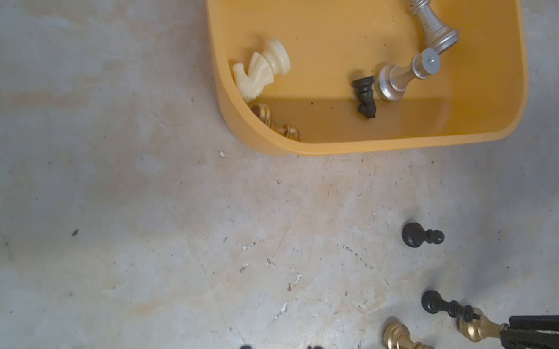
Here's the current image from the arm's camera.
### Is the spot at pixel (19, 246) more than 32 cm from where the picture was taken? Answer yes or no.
No.

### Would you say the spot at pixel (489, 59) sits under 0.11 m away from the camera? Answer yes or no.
No.

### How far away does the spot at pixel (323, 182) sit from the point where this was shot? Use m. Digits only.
0.23

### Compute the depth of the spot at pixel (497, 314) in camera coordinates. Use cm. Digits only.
29

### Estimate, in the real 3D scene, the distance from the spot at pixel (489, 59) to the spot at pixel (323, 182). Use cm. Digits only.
17

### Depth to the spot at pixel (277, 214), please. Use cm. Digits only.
21

